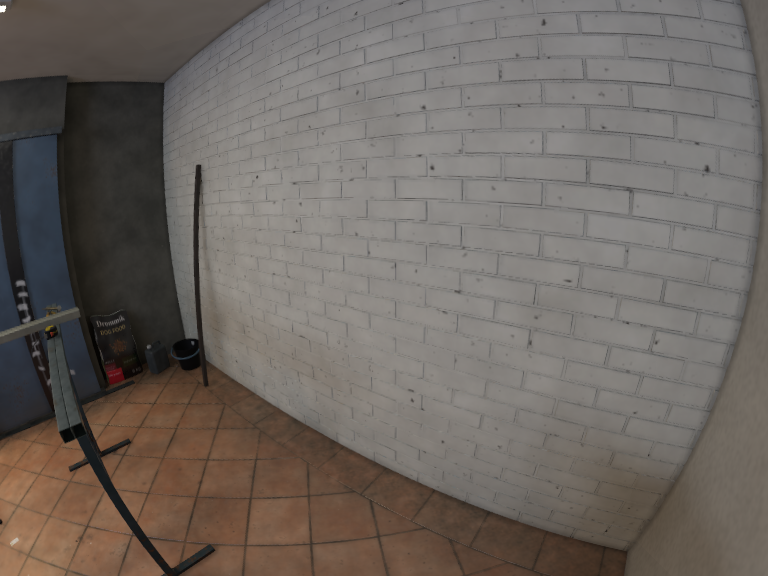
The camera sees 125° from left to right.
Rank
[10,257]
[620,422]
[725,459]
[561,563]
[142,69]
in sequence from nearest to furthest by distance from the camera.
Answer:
[725,459], [620,422], [561,563], [10,257], [142,69]

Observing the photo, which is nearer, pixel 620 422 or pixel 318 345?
pixel 620 422

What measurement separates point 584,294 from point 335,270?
106.5cm

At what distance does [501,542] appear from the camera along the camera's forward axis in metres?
1.221

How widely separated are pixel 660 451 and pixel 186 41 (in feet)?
11.138

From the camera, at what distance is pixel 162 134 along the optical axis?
255.5 centimetres

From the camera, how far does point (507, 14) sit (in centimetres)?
87.1

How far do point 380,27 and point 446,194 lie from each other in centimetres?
76.1

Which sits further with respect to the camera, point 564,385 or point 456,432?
point 456,432

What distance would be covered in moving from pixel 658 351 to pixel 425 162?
1033 mm

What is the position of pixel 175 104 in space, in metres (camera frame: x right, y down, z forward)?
(-1.755, -1.544, 2.315)

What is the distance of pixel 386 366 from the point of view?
1568mm

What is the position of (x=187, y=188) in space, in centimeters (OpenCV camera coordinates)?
(-154.5, -78.2, 239.1)

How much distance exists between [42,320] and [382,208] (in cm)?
171.8

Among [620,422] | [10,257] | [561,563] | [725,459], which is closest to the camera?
[725,459]

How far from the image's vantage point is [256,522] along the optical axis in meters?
1.339

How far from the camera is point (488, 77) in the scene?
0.986 meters

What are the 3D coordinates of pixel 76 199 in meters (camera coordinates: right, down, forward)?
(-2.496, -0.718, 2.017)

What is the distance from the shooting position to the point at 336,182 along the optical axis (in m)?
1.478

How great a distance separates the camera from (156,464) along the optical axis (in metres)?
1.601

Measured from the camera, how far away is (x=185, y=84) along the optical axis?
85.12 inches

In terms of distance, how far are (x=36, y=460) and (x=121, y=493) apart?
0.871 metres

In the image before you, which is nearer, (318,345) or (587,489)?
(587,489)
